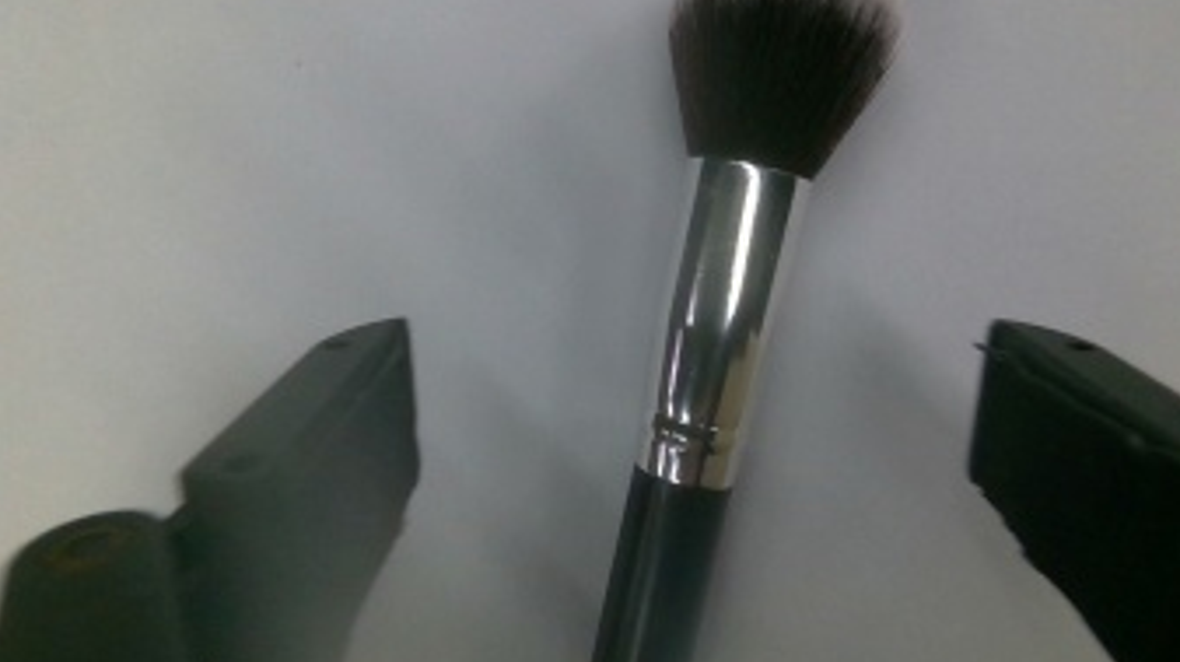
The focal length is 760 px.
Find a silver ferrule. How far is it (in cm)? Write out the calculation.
Pixel: (747, 197)
Opposite edges: (695, 483), (751, 166)
Size in the image = sqrt((751 - 695)^2 + (483 - 166)^2) = 322 px
Real size ≈ 4.9 cm
Depth = focal length * real size / size in the image = 760 * 4.9 / 322 = 11.6 cm
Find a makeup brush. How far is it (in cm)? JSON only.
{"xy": [782, 29], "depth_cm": 10.5}
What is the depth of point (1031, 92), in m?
0.13
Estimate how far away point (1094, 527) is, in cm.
7.4
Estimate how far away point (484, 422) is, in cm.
13.8
